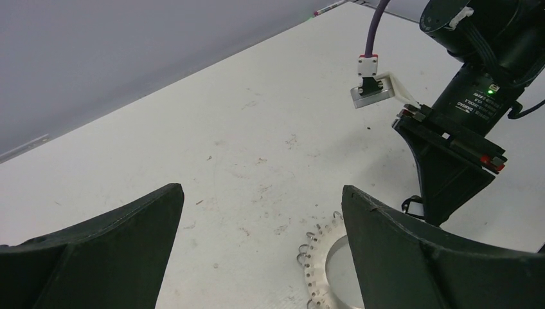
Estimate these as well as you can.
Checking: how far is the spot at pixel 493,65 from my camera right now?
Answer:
9.3 in.
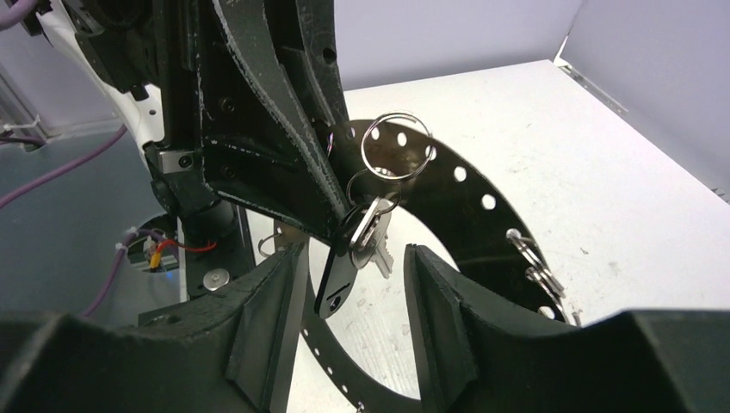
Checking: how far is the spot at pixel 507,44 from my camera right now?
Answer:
31.4 in.
